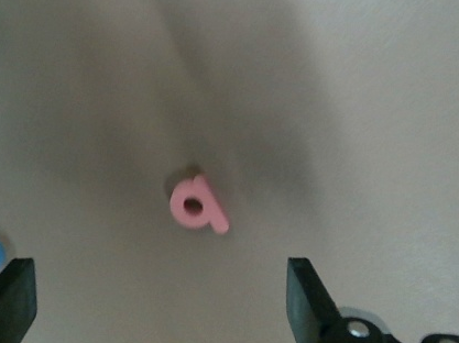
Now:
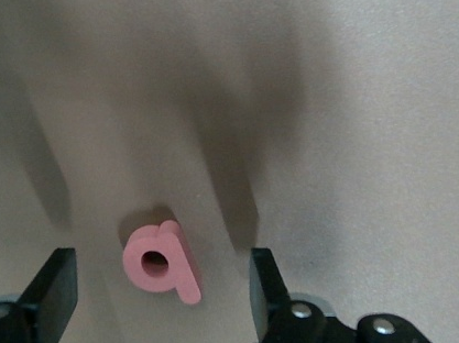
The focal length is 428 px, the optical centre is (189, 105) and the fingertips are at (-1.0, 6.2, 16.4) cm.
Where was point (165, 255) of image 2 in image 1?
[200, 200]
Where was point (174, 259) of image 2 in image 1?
[206, 202]
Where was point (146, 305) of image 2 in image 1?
[190, 239]
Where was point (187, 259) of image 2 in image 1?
[216, 201]
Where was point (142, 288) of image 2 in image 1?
[185, 225]
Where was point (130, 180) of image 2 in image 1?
[169, 149]
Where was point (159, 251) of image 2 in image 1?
[195, 197]
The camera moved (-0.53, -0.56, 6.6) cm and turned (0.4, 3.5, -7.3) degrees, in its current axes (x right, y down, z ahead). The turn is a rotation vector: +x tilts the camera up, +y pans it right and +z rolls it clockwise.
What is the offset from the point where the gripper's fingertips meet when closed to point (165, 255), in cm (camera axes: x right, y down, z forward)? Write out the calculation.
In image 1: (200, 200)
Lens distortion: small
Without the rotation = (200, 200) rotated by (-0.4, -3.5, 7.3) degrees = (162, 202)
Disparity in y = 202 − 255 = -53 px
Pixels from centre = 202 − 105 = 97 px
Depth = (focal length × move down − pixels from centre × move ahead) / disparity = (428 × (-0.56) − 97 × 6.6) / (-53) = (-239.68 − 640.2) / (-53) = -879.88 / (-53) = 16.6 cm
Right of the camera = (x − centre x) × depth / focal length = (165 − 189) × 16.6 / 428 = -0.9 cm
Down from the camera = (y − centre y) × depth / focal length = (255 − 105) × 16.6 / 428 = 5.8 cm
From the fingertips = (right, down, depth) − fingertips = (-0.9, 5.8, 16.6) − (-1.0, 6.2, 16.4) = (0.1, -0.4, 0.2) cm
Would the fingertips close on that exact spot? yes
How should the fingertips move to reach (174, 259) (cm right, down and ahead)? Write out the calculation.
In image 1: (206, 202)
Lens distortion: small
Without the rotation = (206, 202) rotated by (-0.4, -3.5, 7.3) degrees = (167, 205)
Disparity in y = 205 − 259 = -54 px
Pixels from centre = 205 − 105 = 100 px
Depth = (focal length × move down − pixels from centre × move ahead) / disparity = (428 × (-0.56) − 100 × 6.6) / (-54) = (-239.68 − 660) / (-54) = -899.68 / (-54) = 16.7 cm
Right of the camera = (x − centre x) × depth / focal length = (174 − 189) × 16.7 / 428 = -0.6 cm
Down from the camera = (y − centre y) × depth / focal length = (259 − 105) × 16.7 / 428 = 6.0 cm
From the fingertips = (right, down, depth) − fingertips = (-0.6, 6.0, 16.7) − (-1.0, 6.2, 16.4) = (0.4, -0.2, 0.3) cm
Would the fingertips close on that exact spot? yes
